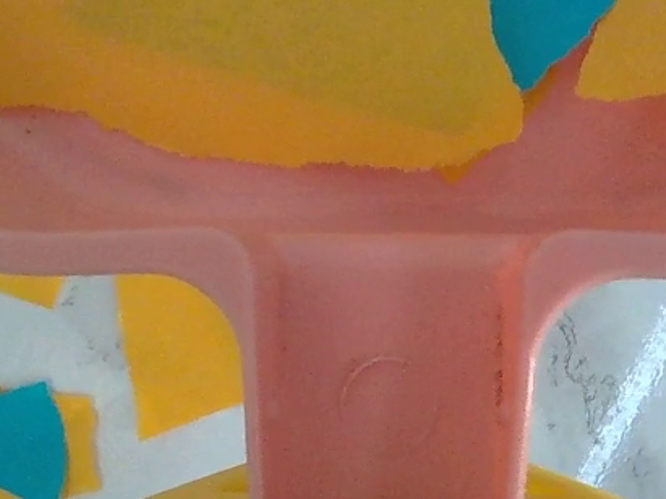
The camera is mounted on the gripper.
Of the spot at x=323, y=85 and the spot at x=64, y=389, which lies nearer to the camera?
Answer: spot at x=323, y=85
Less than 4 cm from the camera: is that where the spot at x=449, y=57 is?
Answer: no
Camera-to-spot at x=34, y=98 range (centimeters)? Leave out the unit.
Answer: 9.4
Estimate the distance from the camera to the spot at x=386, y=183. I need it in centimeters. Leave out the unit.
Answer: 8.9
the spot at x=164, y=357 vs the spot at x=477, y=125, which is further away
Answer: spot at x=164, y=357
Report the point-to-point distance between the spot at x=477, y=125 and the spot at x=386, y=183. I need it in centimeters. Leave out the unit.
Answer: 1.5
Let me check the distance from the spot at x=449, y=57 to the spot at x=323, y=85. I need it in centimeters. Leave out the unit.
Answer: 1.7
